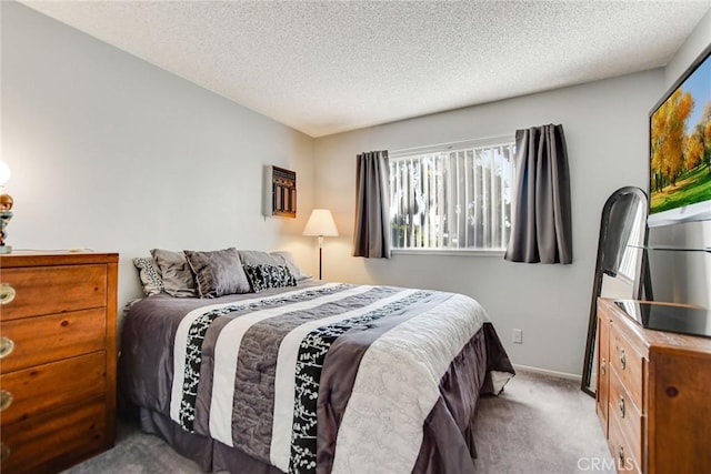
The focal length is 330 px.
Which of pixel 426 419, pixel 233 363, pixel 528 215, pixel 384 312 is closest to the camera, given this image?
pixel 426 419

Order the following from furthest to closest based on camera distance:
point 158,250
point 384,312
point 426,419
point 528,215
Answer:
point 528,215
point 158,250
point 384,312
point 426,419

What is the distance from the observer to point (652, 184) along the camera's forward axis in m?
2.09

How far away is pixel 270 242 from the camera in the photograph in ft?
11.7

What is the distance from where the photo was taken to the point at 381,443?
3.84 feet

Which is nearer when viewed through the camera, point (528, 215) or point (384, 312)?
point (384, 312)

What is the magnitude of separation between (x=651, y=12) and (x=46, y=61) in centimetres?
356

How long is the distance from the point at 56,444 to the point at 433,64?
10.4ft

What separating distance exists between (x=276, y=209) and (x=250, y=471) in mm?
2487

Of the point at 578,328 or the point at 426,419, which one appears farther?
the point at 578,328

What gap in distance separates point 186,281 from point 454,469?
79.5 inches

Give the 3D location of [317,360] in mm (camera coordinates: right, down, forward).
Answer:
(-156, 503, 1353)

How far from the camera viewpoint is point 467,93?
297 centimetres

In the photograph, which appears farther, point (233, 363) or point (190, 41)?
point (190, 41)

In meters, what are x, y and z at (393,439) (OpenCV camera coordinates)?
(0.13, 0.71, 1.16)

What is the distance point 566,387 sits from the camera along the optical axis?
257 centimetres

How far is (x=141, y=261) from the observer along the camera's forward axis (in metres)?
2.36

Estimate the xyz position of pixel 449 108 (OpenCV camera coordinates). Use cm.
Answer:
(93, -128, 329)

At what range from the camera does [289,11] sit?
190 cm

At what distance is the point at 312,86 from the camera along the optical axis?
2.82 metres

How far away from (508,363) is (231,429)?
1812 mm

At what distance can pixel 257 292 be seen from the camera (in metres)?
2.55

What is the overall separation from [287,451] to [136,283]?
173cm
